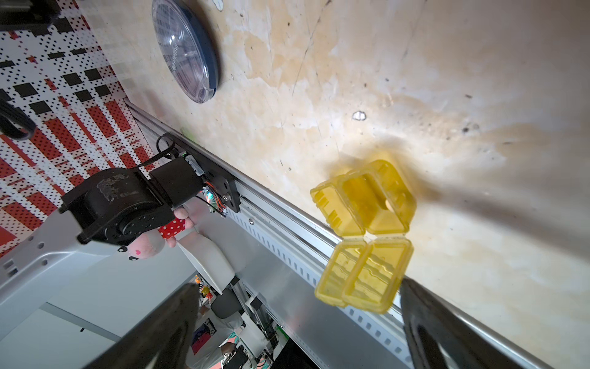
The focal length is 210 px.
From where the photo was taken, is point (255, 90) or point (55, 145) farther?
point (55, 145)

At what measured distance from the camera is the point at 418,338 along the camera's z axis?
0.08 m

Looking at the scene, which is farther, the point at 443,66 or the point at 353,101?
the point at 353,101

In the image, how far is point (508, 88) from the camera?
0.243 ft

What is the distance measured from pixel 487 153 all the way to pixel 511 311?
92 mm

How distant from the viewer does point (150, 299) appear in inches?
30.61

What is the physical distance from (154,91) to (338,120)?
1.060ft

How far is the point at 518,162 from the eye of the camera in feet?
0.27

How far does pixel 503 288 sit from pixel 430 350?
0.07 metres

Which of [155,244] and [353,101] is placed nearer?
[353,101]

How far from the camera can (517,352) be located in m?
0.12

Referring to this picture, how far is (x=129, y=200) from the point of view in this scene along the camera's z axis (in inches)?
9.89

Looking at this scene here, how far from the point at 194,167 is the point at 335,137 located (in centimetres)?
25.5

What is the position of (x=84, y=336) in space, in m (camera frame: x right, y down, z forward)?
(-0.662, 0.453, 0.646)

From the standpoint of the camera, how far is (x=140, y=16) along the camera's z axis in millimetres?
227

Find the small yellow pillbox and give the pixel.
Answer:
[363,230]

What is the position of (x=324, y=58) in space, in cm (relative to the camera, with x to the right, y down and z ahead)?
(1.6, -6.3, 11.4)

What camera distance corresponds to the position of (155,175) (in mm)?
295
